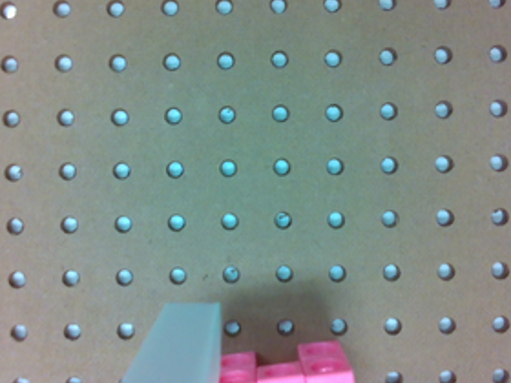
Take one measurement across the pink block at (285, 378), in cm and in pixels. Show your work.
Actual span ≈ 1.9 cm
Edges: (258, 378), (303, 378)
Apparent span = 303 − 258 = 45 px
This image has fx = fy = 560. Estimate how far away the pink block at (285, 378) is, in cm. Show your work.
Depth = focal length × actual span / apparent span = 560 × 1.9 / 45 = 23.6 cm
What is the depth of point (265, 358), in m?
0.27
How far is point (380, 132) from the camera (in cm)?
26.3
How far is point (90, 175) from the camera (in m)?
0.27
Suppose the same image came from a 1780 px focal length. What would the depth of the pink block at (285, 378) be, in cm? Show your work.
Depth = focal length × actual span / apparent span = 1780 × 1.9 / 45 = 75.2 cm
